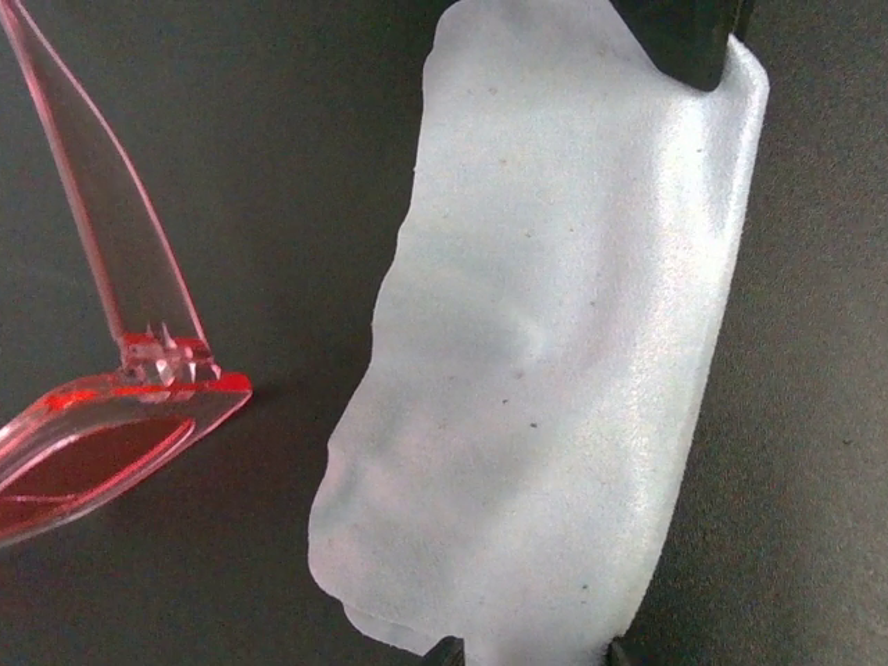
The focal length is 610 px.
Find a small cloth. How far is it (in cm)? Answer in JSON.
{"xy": [493, 509], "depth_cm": 11.2}
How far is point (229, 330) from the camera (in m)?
0.14
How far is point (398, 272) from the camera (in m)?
0.13
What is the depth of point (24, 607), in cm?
14.4
